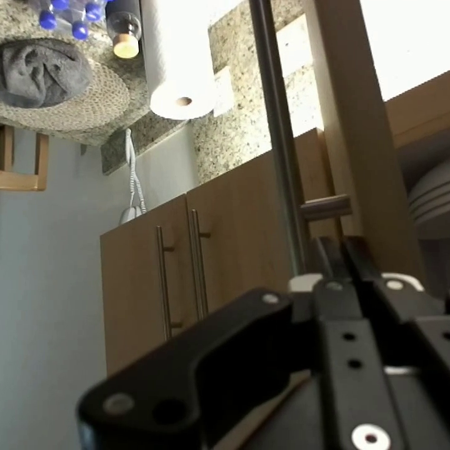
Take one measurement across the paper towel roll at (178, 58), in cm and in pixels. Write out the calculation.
Real size ~ 15.1 cm
Opposite edges: (144, 62), (211, 55)
Size in the image = sqrt((211 - 144)**2 + (62 - 55)**2) = 67 px
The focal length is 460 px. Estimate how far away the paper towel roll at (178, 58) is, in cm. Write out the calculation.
Depth = focal length * real size / size in the image = 460 * 15.1 / 67 = 103.7 cm
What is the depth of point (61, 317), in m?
1.651
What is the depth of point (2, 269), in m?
2.019
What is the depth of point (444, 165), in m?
0.564
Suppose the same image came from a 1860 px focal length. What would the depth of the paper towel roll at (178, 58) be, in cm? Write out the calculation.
Depth = focal length * real size / size in the image = 1860 * 15.1 / 67 = 419.2 cm
